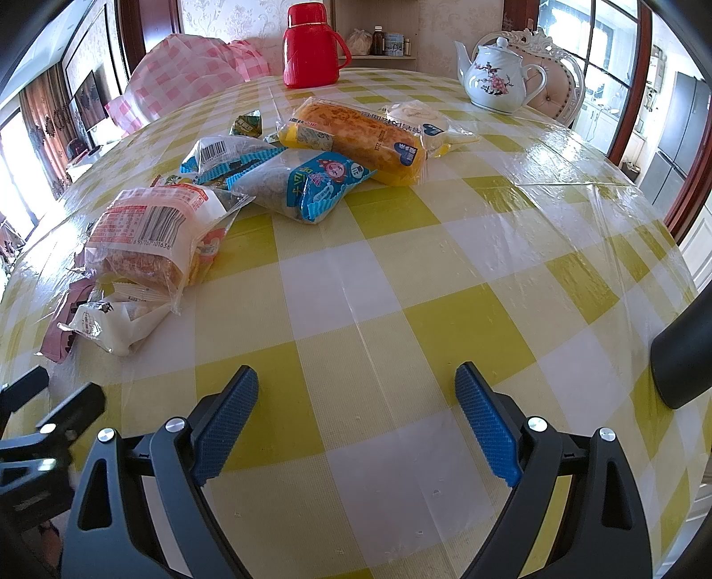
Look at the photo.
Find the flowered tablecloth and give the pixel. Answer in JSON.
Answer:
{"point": null}
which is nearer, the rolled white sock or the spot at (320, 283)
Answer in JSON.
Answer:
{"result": null}
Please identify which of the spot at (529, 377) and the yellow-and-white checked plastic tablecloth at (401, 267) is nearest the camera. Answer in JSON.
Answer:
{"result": "spot at (529, 377)"}
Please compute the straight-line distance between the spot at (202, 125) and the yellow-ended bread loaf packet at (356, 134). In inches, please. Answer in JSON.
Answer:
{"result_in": 15.9}
